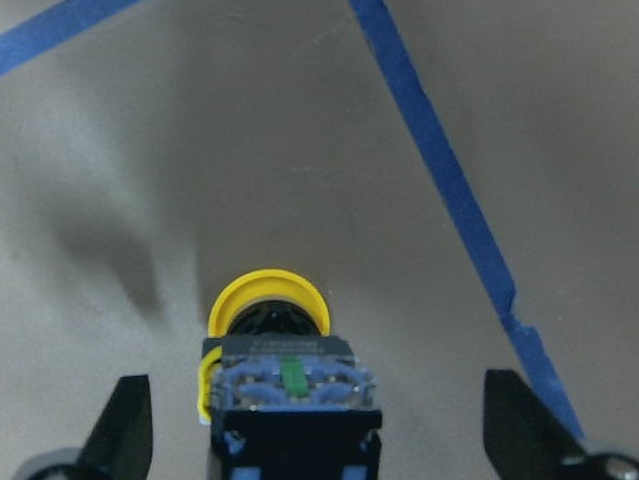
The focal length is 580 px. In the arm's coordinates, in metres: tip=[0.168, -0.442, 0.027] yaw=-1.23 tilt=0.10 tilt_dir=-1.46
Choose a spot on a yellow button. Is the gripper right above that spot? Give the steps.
Yellow button: pixel (268, 304)
Spot straight below the gripper: (313, 389)
Offset right in the image ≈ -0.010 m
Offset up in the image ≈ 0.019 m
Image right, in the arm's axes = (cos(yaw), sin(yaw)) = (cos(-1.23), sin(-1.23)) = (0.334, -0.942)
Image up, in the arm's axes = (-sin(yaw), cos(yaw)) = (0.942, 0.334)
Move = offset right · image right + offset up · image up = -0.010 · (0.334, -0.942) + 0.019 · (0.942, 0.334) = (0.015, 0.016) m
Goal = tip + move = (0.168, -0.442) + (0.015, 0.016) = (0.183, -0.426) m
Length of the move = √(0.015² + 0.016²) = 0.022 m
Lined up (within 0.02 m)? 0.022 ≥ 0.02, so no
